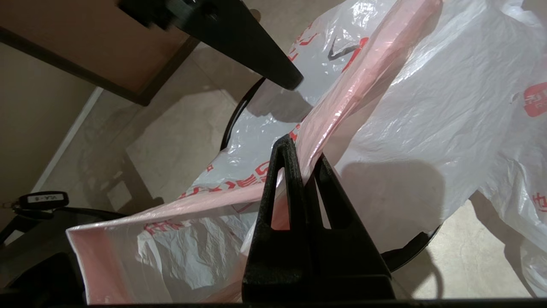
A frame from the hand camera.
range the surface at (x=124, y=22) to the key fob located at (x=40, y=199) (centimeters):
41
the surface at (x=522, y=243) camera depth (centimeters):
41
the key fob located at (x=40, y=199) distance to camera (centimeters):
40
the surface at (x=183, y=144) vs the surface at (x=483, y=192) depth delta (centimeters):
34
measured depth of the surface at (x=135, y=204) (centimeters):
74
